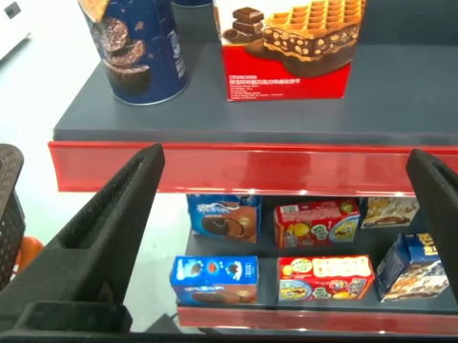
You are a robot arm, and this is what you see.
1. Which thirds line could the can @ <132, 24> reach without crossing the centre of the frame: right or left?
left
2. If the arm reached for the image centre instead of the can @ <132, 24>, which way would it need to shift to reach the can @ <132, 24>, right or left?
left
3. Where should a highlight box go to cover the red wafer box @ <319, 277>, right or left?
right
